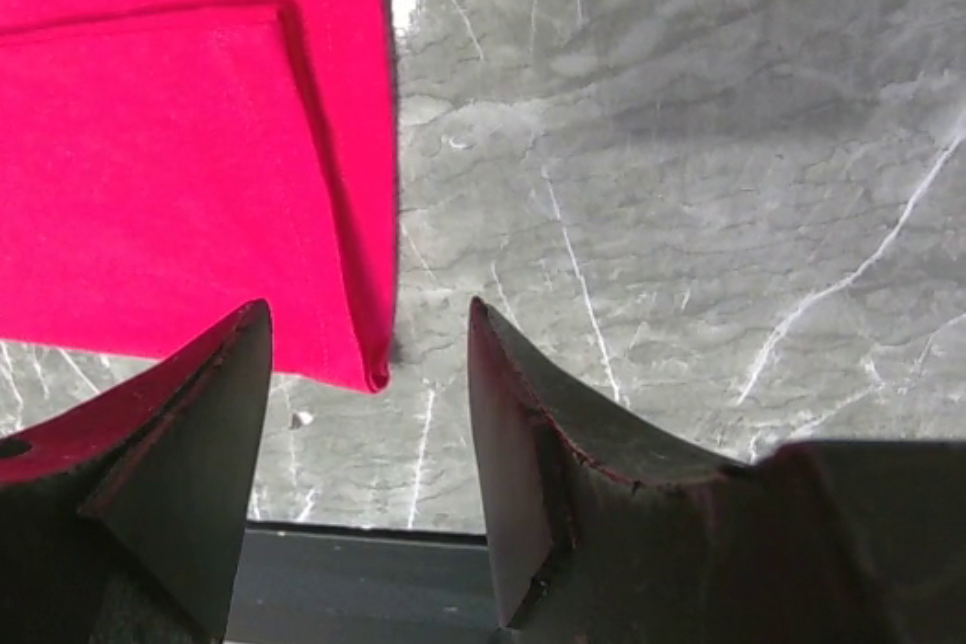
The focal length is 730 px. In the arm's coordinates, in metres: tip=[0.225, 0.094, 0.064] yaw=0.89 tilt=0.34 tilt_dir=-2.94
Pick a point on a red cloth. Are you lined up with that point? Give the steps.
Red cloth: pixel (92, 102)
Going straight down, the gripper lands at: (430, 174)
Offset right in the picture ≈ -0.095 m
Offset up in the picture ≈ 0.012 m
Picture right, in the arm's axes = (cos(yaw), sin(yaw)) = (cos(0.89), sin(0.89)) = (0.629, 0.777)
Picture up, in the arm's axes = (-sin(yaw), cos(yaw)) = (-0.777, 0.629)
Move = offset right × picture right + offset up × picture up = -0.095 × (0.629, 0.777) + 0.012 × (-0.777, 0.629) = (-0.069, -0.066) m
New position = tip + move = (0.225, 0.094) + (-0.069, -0.066) = (0.156, 0.028) m
Length of the move = √((-0.069)² + (-0.066)²) = 0.095 m
Lined up (within 0.02 m)? 0.095 ≥ 0.02, so no
